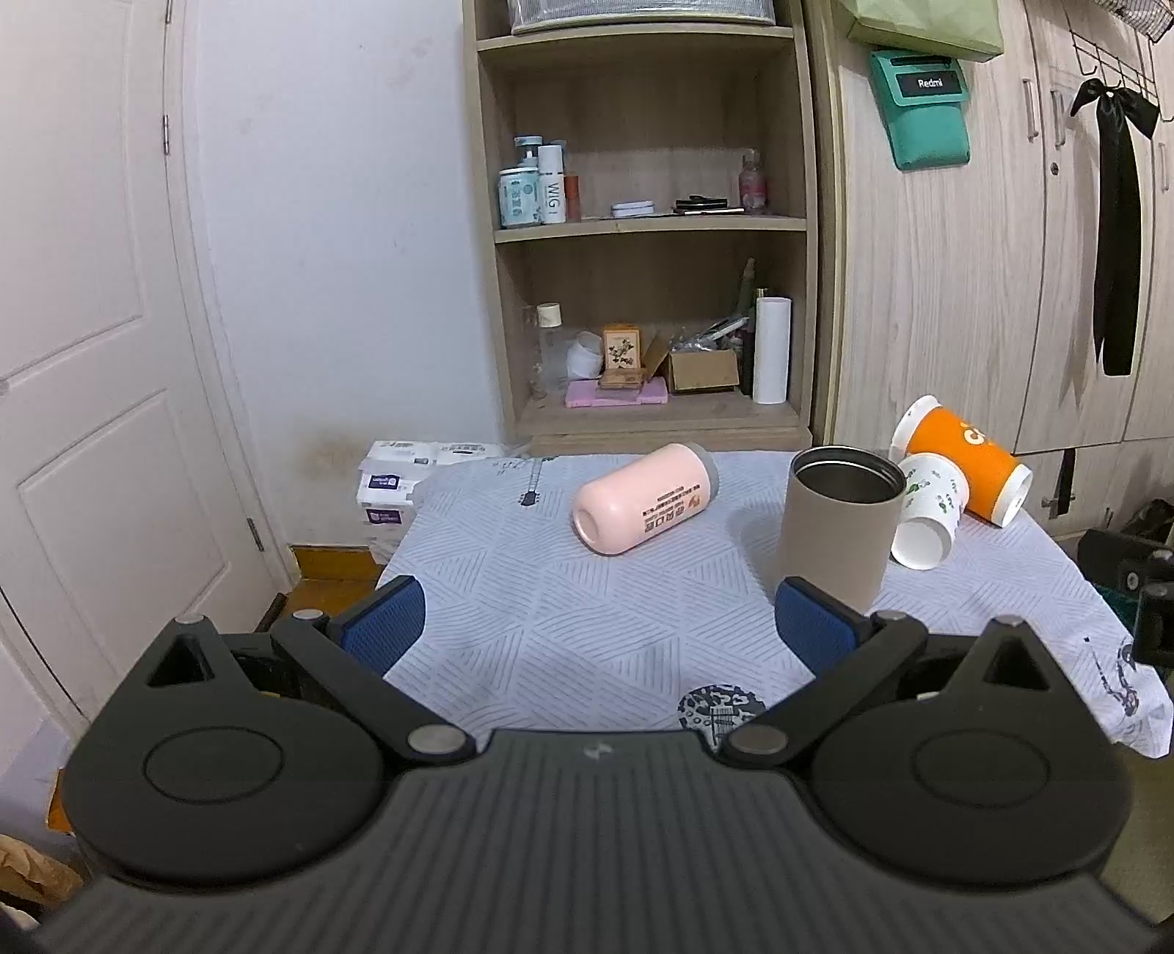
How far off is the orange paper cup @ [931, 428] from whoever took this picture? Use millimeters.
Maybe 443 millimeters.
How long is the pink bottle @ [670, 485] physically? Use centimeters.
Somewhere around 12.4 centimeters.
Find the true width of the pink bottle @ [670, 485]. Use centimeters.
The pink bottle @ [670, 485]: about 5.8 centimeters.
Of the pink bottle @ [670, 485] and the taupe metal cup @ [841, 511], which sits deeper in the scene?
The pink bottle is the more distant one.
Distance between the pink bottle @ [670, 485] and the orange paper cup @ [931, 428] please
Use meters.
Roughly 0.262 meters in a straight line.
